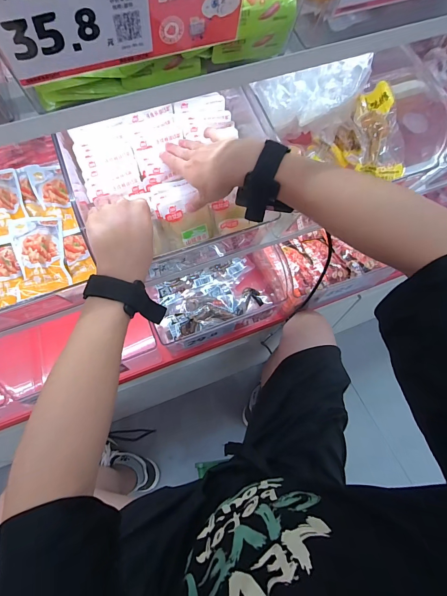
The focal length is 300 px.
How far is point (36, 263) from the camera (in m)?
0.419
